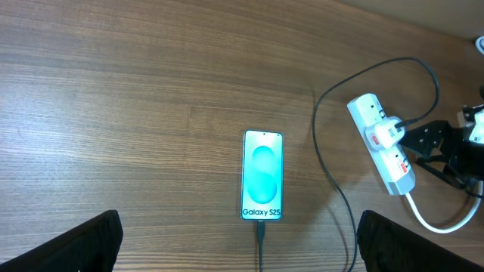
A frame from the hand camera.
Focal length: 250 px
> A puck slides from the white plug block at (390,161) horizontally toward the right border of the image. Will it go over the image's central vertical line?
no
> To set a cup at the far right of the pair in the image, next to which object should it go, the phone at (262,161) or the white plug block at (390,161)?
the white plug block
